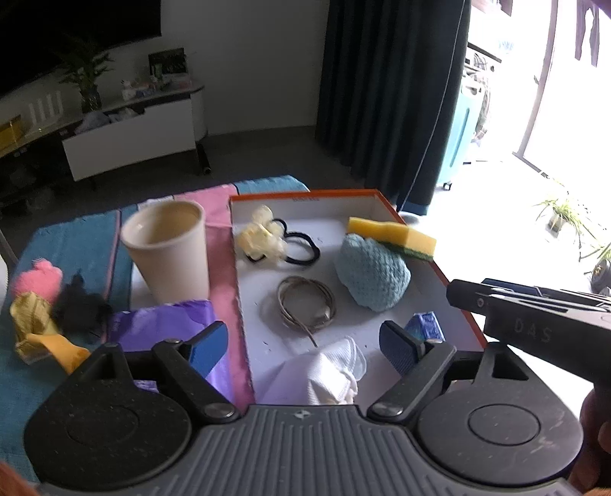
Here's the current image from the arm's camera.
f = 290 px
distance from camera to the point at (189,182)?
approximately 46.7 in
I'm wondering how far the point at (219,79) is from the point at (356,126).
approximately 29.9 in
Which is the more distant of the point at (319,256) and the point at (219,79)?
the point at (219,79)
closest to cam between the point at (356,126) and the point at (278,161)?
the point at (356,126)
